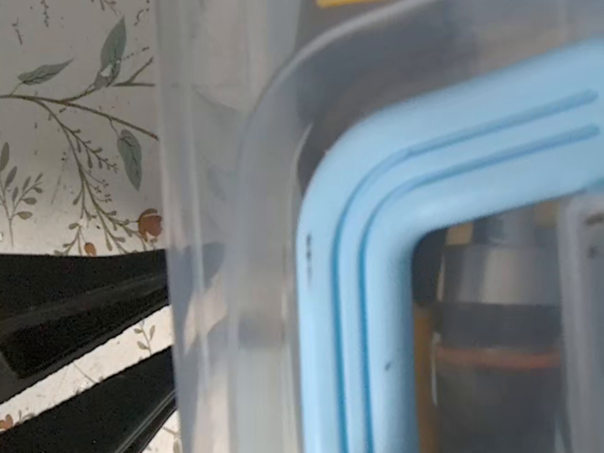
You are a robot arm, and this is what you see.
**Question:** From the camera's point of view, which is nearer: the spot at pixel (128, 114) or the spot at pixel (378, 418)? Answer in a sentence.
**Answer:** Checking the spot at pixel (128, 114) against the spot at pixel (378, 418), the one with less depth is the spot at pixel (378, 418).

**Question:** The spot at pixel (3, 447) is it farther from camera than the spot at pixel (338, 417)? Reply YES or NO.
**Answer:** YES.

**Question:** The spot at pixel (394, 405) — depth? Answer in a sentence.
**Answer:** Judging by eye, the spot at pixel (394, 405) is 9.2 centimetres from the camera.

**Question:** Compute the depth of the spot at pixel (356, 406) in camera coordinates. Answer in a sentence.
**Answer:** In this image, the depth of the spot at pixel (356, 406) is roughly 9.2 centimetres.

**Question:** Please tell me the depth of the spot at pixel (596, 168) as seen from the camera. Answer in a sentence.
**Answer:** From the viewpoint of this photo, the spot at pixel (596, 168) is 8.7 centimetres away.

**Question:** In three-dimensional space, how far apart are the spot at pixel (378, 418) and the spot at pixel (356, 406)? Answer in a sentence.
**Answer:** The direct distance between the spot at pixel (378, 418) and the spot at pixel (356, 406) works out to 0.4 centimetres.

